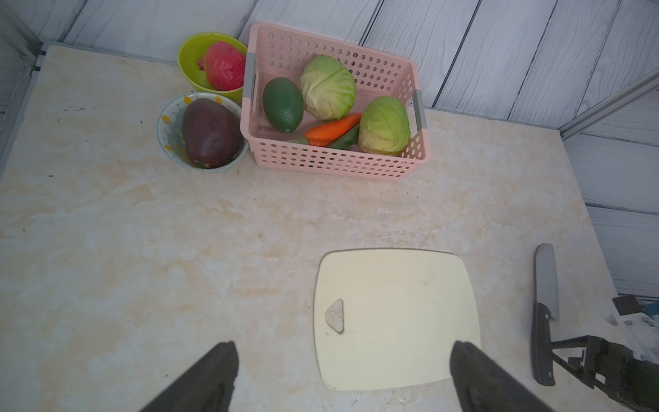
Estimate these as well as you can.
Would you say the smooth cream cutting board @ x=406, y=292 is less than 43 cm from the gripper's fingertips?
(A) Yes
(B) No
A
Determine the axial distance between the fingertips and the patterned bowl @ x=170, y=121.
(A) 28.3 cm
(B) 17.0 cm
A
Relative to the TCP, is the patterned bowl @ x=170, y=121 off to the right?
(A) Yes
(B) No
B
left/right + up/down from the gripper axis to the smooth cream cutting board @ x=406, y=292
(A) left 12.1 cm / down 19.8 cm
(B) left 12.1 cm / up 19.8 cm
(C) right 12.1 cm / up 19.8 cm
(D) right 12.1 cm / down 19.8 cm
D
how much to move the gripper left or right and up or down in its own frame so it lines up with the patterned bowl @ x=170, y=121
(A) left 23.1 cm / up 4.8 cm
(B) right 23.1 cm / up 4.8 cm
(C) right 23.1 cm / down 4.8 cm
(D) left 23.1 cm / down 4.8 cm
A
